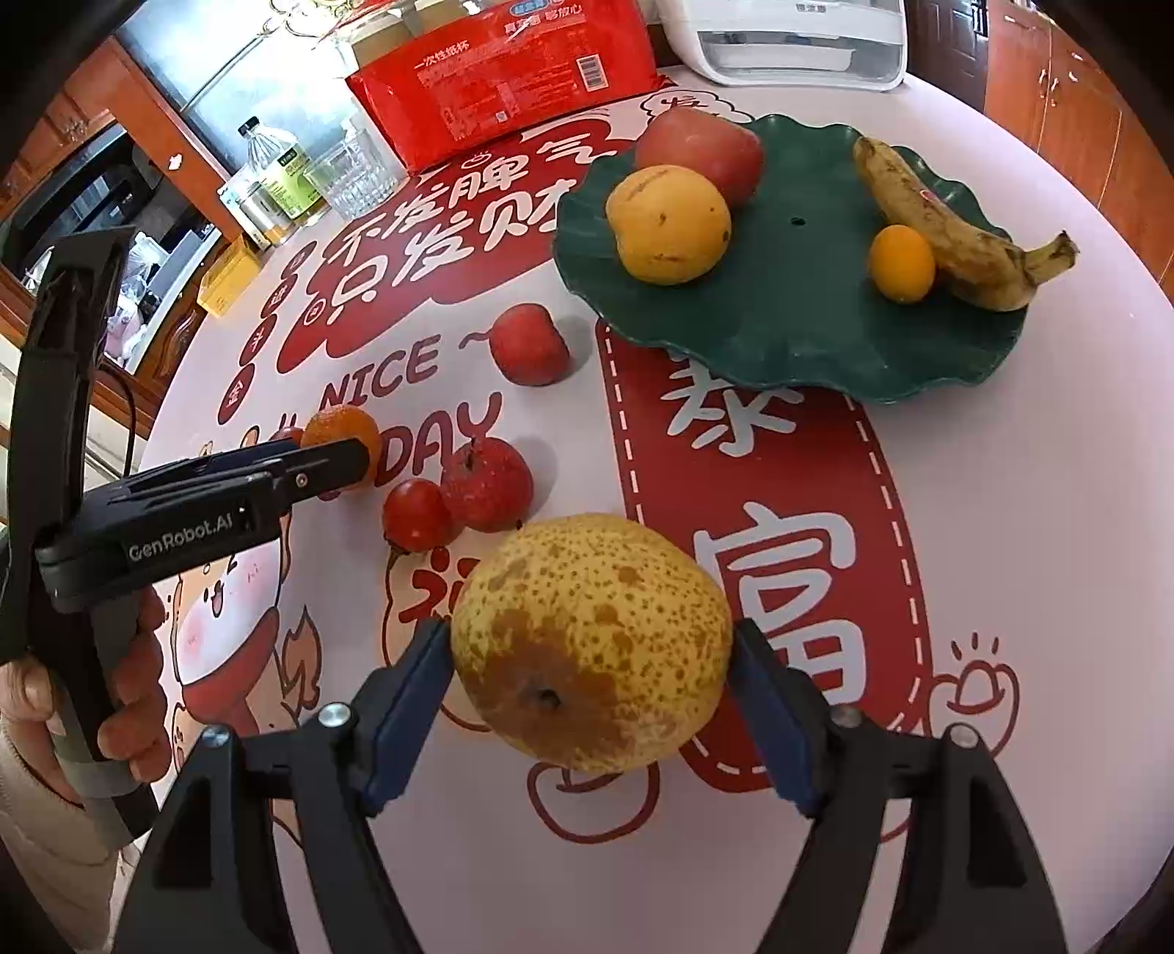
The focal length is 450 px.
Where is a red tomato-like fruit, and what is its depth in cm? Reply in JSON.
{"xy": [416, 515], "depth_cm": 15.6}
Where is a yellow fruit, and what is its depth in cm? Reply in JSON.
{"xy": [668, 223], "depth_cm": 14.4}
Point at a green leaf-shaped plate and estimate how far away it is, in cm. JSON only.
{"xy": [793, 330], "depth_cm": 15.3}
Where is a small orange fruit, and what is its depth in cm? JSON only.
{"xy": [900, 263], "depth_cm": 12.7}
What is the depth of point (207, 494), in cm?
8.8
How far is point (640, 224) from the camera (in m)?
0.15
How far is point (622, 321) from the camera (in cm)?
15.6
